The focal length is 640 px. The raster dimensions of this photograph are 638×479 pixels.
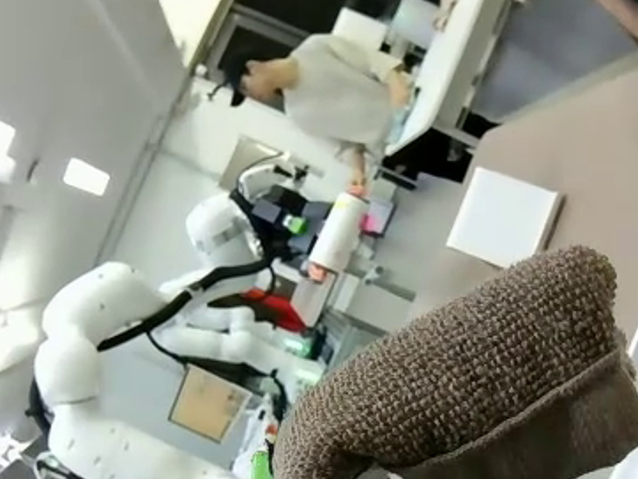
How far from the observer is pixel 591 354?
0.119 m

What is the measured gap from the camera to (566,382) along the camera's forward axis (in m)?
0.118

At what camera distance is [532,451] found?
0.400ft

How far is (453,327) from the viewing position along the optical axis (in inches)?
4.91

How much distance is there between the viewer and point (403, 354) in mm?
123

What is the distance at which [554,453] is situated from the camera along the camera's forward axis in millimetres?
124

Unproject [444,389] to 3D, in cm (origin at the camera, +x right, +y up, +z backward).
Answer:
(2.4, -2.8, -11.8)

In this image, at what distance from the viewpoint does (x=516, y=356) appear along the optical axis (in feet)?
0.391

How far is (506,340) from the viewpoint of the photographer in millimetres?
120

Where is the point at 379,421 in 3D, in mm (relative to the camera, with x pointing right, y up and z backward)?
(12, -34, -116)

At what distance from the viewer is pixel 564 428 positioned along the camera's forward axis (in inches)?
4.78

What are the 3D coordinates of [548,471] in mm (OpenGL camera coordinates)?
(50, -48, -126)
